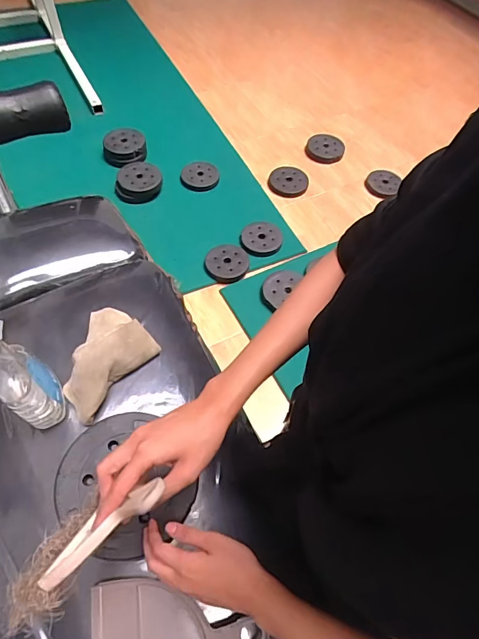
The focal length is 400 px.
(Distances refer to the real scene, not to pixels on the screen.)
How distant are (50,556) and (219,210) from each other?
1503 millimetres

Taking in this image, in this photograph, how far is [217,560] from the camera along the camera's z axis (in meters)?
0.385

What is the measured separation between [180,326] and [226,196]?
3.890ft

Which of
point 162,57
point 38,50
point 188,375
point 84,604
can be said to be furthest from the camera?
point 162,57

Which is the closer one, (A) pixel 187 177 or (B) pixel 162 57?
(A) pixel 187 177

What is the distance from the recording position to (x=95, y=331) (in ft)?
1.884

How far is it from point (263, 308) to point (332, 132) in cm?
97.5

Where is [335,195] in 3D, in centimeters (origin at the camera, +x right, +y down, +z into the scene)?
(42.6, -54.9, 176.1)

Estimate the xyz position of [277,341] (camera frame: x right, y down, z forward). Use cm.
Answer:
(3.8, 2.2, 39.4)

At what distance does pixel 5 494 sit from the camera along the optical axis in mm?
521

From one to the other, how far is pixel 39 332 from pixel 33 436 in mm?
172

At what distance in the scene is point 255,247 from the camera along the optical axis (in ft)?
5.147

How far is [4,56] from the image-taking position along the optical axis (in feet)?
7.123

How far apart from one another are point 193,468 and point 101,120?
78.45 inches

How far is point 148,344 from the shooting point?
2.001 ft

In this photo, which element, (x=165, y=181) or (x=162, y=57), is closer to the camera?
(x=165, y=181)

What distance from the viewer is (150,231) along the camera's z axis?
1663 mm

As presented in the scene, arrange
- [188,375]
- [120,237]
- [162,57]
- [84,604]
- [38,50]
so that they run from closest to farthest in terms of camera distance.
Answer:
[84,604]
[188,375]
[120,237]
[38,50]
[162,57]

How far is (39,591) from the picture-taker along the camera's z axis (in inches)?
12.53

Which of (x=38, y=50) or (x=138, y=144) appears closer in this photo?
(x=138, y=144)

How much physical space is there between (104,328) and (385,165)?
66.08 inches

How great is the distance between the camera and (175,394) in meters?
0.603

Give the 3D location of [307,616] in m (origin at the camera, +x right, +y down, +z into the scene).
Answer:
(0.059, 0.256, 0.336)
